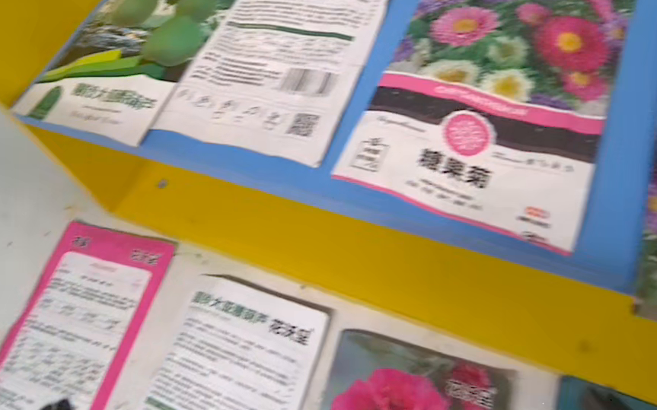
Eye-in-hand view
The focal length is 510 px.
Q: How far does the camera sit from the neighbour bag located at (469, 95)? [centimeters] No need to be exact.
A: Approximately 26 centimeters.
Q: What's the depth of the point at (561, 218) in this frame? [centimeters] No need to be exact.
A: The depth is 23 centimeters.
Q: Which one's nearer, the point at (641, 170) or the point at (531, 354)?
A: The point at (641, 170) is closer.
Q: farther from camera: the point at (591, 348) or the point at (532, 23)?
A: The point at (591, 348) lies farther out.
Q: What's the depth to the point at (73, 93)? [centimeters] No need to be exact.
A: Looks like 32 centimeters.
Q: Find the depth of the point at (224, 396). [centimeters] No need to be exact.
A: Close to 37 centimeters.
